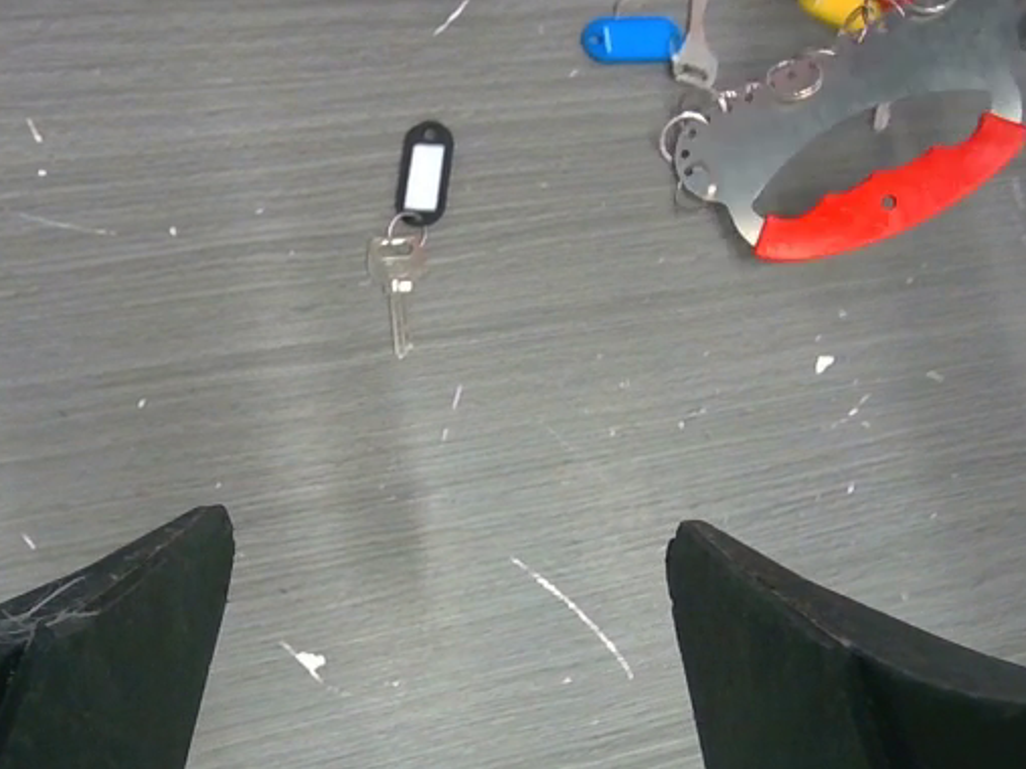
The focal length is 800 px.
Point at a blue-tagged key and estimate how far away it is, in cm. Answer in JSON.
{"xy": [618, 37], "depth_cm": 36.8}
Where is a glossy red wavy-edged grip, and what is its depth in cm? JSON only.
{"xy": [893, 201], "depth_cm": 35.2}
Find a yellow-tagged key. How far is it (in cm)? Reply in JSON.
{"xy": [834, 3], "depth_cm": 39.2}
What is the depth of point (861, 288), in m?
0.392
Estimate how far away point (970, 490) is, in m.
0.399
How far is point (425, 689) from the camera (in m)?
0.339
